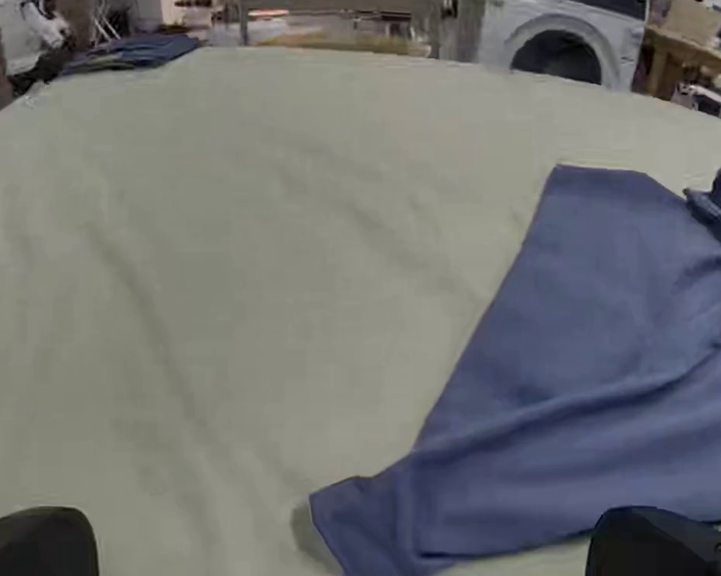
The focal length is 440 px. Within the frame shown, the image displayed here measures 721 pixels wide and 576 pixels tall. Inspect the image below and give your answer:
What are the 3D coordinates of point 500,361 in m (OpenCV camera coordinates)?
(0.077, 0.040, 0.233)

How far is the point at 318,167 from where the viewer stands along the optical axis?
0.412 m

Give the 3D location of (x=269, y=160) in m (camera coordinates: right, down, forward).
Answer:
(-0.089, -0.126, 0.417)

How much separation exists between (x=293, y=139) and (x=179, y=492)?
1.268ft

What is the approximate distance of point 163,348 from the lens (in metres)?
0.231

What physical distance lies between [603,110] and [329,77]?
52.5 cm

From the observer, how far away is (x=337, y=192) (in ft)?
1.228

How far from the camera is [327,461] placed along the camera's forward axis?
191mm

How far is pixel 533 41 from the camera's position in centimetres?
126.5

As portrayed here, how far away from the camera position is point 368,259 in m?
0.306

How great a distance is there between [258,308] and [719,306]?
0.349 m

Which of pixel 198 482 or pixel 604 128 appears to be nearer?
pixel 198 482

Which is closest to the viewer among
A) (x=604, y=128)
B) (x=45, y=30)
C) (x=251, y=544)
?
(x=251, y=544)

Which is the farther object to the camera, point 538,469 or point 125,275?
point 125,275

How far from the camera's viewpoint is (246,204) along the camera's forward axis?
350mm

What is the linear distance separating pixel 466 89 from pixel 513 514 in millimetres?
708

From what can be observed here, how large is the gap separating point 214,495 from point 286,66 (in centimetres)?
77.4

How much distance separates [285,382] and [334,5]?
1.536 m

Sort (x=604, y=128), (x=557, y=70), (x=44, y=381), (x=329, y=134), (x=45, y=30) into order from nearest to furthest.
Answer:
(x=44, y=381) → (x=329, y=134) → (x=604, y=128) → (x=557, y=70) → (x=45, y=30)

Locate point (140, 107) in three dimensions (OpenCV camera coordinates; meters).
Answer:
(-0.314, -0.264, 0.550)

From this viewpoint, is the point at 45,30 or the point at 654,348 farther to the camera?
the point at 45,30

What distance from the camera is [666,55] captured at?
1.237 m

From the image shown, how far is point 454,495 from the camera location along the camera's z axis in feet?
0.568
